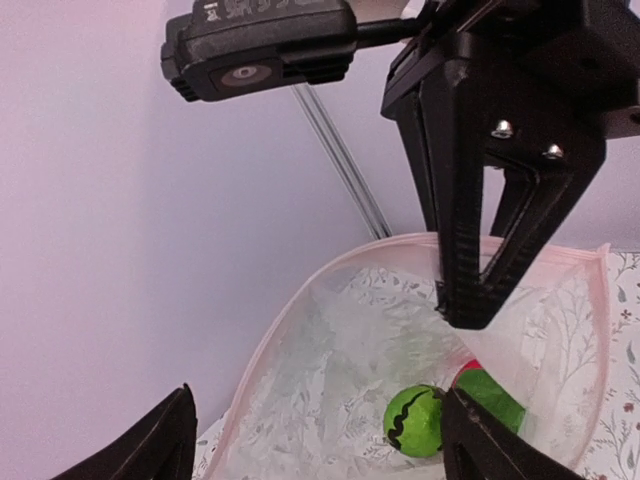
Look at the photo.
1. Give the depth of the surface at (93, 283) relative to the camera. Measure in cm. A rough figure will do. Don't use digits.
Forty-four centimetres
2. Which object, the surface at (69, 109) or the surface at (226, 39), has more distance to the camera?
The surface at (69, 109)
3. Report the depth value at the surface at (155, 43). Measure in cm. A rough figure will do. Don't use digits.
Fifty centimetres
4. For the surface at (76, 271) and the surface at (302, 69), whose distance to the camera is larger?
The surface at (76, 271)
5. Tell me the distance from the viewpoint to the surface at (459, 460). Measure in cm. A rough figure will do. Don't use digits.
Eight centimetres
